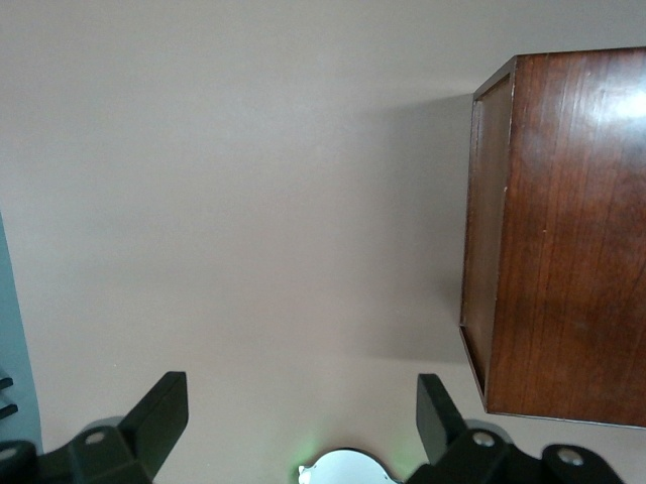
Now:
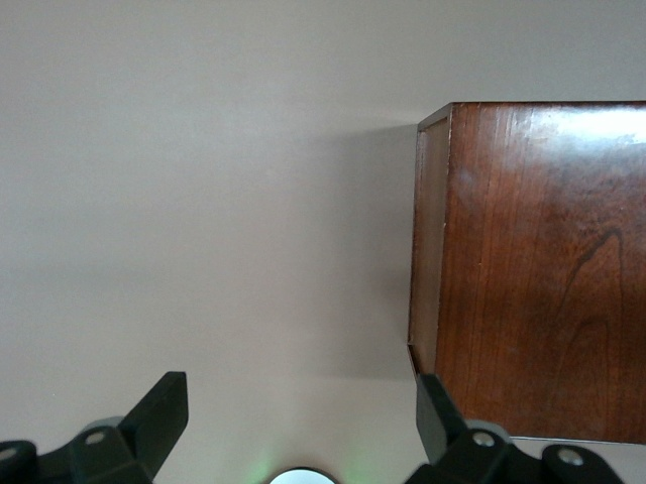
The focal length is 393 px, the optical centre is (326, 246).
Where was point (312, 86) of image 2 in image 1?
[362, 57]
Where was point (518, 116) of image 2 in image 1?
[592, 66]
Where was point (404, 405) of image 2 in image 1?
[455, 390]
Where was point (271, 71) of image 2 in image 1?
[320, 44]
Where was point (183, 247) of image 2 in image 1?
[233, 224]
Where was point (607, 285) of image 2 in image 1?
out of view
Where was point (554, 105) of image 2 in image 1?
[637, 51]
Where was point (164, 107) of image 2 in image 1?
[216, 86]
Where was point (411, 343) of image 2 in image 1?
[463, 324]
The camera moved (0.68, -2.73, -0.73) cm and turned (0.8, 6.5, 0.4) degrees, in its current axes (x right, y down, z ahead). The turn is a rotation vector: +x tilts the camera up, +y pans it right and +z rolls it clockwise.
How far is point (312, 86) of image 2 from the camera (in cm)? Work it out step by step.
In image 1: (362, 57)
Lens distortion: small
Corrected for the turn = (362, 57) rotated by (-0.8, -6.5, -0.4) degrees = (316, 64)
Parallax in y = 64 - 86 = -22 px
Pixels from centre = 64 - 246 = -182 px
Depth = (focal length * move down - pixels from centre * move ahead) / parallax = (393 * (-2.73) - (-182) * (-0.73)) / (-22) = (-1072.89 - 132.86) / (-22) = -1205.75 / (-22) = 54.8 cm
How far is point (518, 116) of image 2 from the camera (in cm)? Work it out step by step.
In image 1: (592, 66)
Lens distortion: small
Corrected for the turn = (592, 66) rotated by (-0.8, -6.5, -0.4) degrees = (529, 82)
Parallax in y = 82 - 116 = -34 px
Pixels from centre = 82 - 246 = -164 px
Depth = (focal length * move down - pixels from centre * move ahead) / parallax = (393 * (-2.73) - (-164) * (-0.73)) / (-34) = (-1072.89 - 119.72) / (-34) = -1192.61 / (-34) = 35.1 cm
